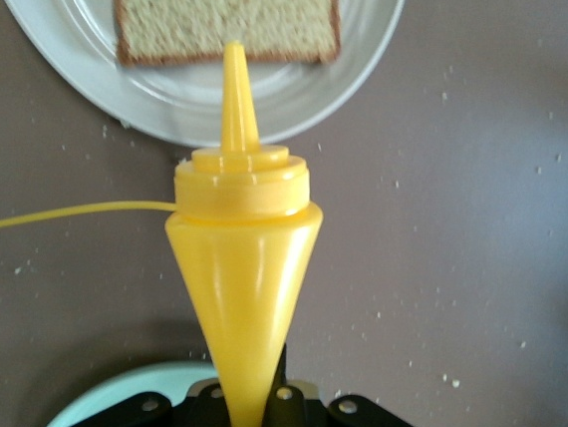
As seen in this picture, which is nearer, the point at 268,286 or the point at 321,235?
the point at 268,286

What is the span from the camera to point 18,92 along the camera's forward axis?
0.678ft

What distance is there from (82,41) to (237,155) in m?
0.145

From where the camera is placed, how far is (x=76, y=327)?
10.03 inches

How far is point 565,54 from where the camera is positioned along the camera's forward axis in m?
0.279

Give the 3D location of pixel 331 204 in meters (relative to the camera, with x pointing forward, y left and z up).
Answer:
(0.272, -0.033, 0.007)

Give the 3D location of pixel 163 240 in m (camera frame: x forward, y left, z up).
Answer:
(0.251, 0.078, -0.018)

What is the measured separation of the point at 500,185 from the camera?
30.3 cm

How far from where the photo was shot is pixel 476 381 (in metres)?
0.376

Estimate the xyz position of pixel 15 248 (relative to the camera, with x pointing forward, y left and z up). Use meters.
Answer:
(0.231, 0.161, -0.021)

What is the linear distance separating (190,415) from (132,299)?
6.70 inches

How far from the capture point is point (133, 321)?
10.35 inches

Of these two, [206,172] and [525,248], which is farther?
[525,248]

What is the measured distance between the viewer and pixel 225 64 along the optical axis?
0.110m

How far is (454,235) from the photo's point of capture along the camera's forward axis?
309mm

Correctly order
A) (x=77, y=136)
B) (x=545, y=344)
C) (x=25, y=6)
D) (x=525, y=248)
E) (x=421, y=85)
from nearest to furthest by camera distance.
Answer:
(x=25, y=6), (x=77, y=136), (x=421, y=85), (x=525, y=248), (x=545, y=344)

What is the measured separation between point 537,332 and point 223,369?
385 millimetres

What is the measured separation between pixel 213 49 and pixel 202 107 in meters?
0.033

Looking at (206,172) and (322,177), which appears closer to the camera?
(206,172)

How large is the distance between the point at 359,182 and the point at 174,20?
15.2 centimetres

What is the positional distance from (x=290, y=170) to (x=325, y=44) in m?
0.137

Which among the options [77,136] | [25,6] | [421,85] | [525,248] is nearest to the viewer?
[25,6]

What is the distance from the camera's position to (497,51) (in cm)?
26.5
